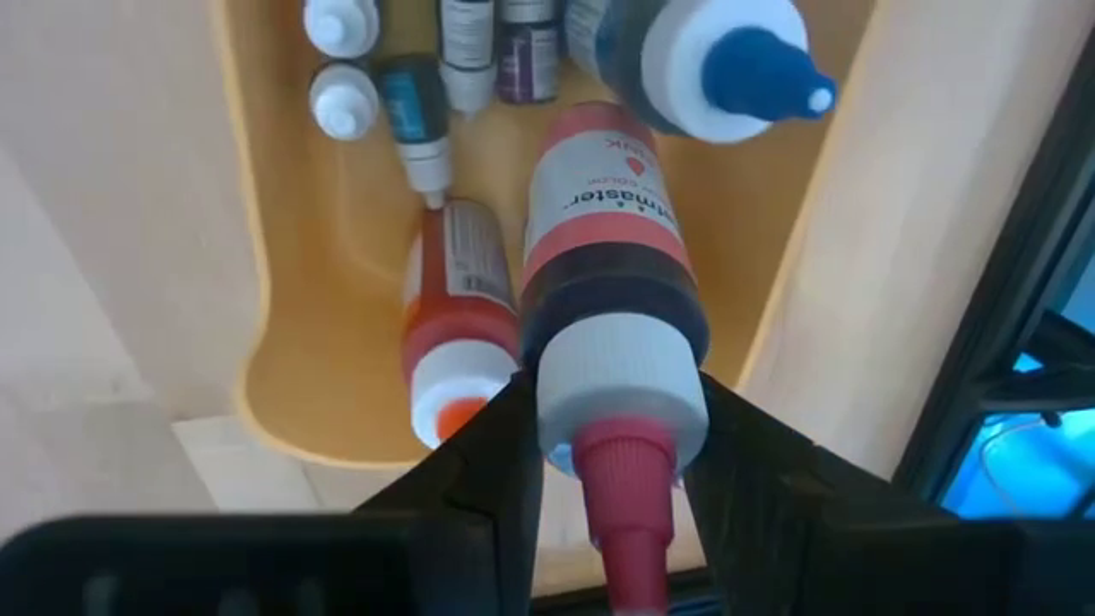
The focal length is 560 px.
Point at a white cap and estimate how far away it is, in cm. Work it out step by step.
Location: (466, 368)
Endpoints: (412, 418), (493, 344)
Apparent size = √((493 - 412)² + (418 - 344)²) = 110 px
Physical size ≈ 2.6 cm
Distance = focal length · physical size / apparent size = 560 · 2.6 / 110 = 13.2 cm
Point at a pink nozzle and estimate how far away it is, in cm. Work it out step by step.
Location: (625, 452)
Endpoints: (587, 515), (671, 515)
Apparent size = 671 - 587 = 84 px
Physical size ≈ 1.1 cm
Distance = focal length · physical size / apparent size = 560 · 1.1 / 84 = 7.3 cm
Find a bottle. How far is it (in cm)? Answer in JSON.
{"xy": [702, 60], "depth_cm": 10.4}
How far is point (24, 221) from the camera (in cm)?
18.4
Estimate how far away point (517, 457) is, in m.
0.075
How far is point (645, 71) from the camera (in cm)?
11.0
